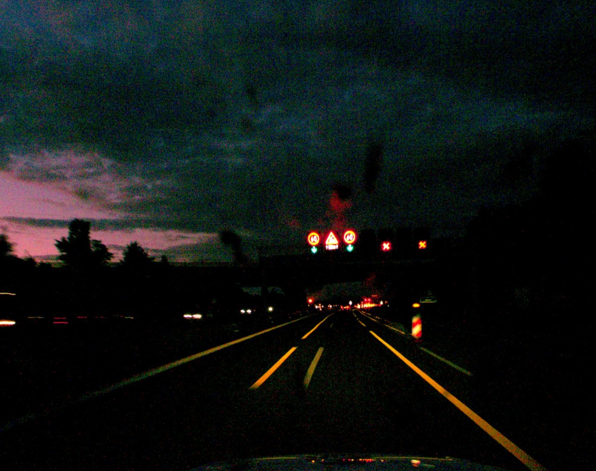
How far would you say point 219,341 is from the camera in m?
17.2

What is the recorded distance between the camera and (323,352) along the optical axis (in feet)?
40.9

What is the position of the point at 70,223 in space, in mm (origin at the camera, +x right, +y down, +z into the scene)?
(-39985, -1652, 76021)

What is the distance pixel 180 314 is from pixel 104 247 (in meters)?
18.2

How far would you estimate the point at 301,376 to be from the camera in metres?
8.18

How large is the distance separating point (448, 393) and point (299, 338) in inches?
474

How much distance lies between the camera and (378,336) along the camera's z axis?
17914 millimetres

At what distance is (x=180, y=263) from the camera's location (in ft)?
198

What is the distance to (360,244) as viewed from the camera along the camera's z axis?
39.6 m

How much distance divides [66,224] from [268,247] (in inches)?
2001

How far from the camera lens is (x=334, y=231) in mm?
40193

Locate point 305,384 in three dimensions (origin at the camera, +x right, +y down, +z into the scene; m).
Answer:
(0.15, 2.82, 7.34)

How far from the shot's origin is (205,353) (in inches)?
503

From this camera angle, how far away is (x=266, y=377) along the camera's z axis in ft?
27.2

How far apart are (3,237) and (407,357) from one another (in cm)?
5209

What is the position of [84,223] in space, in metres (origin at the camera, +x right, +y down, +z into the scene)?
(-37.65, -1.72, 76.00)

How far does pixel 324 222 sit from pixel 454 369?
32261 millimetres

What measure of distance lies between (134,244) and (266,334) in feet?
218
